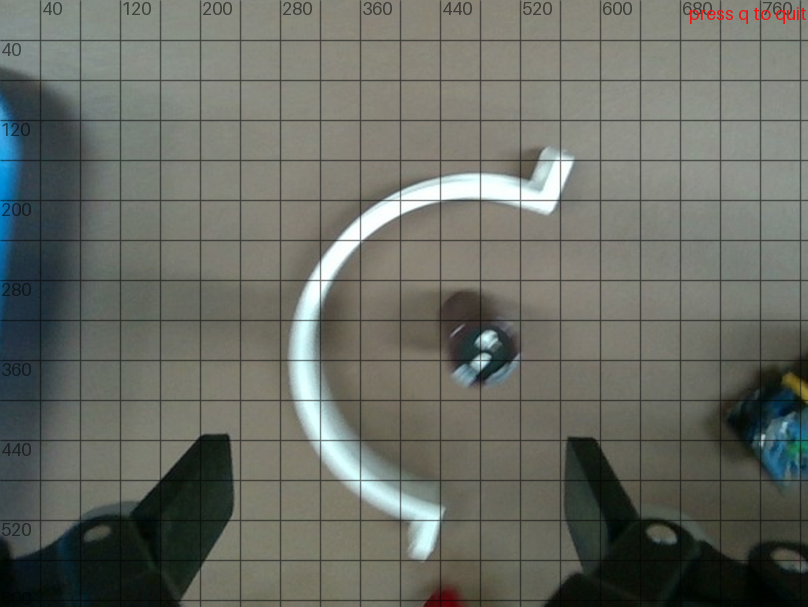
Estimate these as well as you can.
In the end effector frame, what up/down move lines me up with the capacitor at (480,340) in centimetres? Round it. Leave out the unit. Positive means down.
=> -2
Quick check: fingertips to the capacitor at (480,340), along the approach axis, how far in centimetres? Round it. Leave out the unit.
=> 7
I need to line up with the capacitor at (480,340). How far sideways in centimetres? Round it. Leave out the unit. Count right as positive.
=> 3
